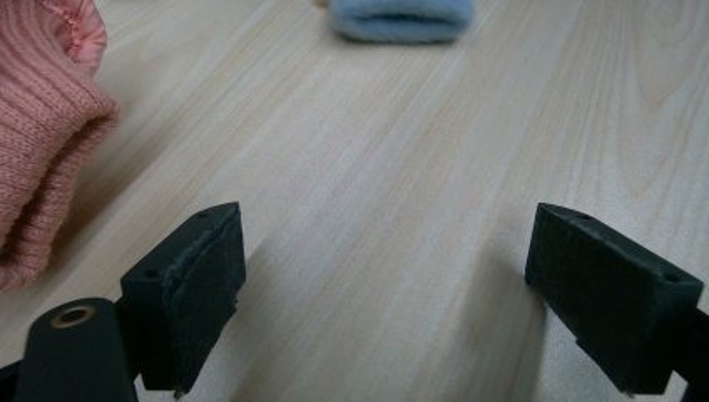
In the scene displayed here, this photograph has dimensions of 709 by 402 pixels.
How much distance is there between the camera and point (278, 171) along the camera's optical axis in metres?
0.122

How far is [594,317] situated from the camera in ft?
0.237

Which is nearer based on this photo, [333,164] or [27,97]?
[27,97]

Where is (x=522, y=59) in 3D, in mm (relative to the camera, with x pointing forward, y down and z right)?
(148, -58, 69)

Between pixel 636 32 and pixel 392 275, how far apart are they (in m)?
0.154

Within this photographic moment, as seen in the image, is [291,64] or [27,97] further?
[291,64]

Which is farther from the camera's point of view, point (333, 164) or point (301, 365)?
point (333, 164)

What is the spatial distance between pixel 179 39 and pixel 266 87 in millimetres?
49

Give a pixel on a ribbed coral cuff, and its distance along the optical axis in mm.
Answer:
(42, 133), 85 mm

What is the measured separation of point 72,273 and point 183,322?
0.220 ft

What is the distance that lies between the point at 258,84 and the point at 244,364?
0.099 meters

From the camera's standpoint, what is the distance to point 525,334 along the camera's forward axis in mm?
100

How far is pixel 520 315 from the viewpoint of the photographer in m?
0.102

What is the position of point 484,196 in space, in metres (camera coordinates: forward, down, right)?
(0.119, -0.001, 0.042)

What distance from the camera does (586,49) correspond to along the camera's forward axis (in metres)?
0.151

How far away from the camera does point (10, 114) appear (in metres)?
0.081

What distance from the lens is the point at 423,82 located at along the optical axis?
0.141 metres

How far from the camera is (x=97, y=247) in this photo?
0.360 feet
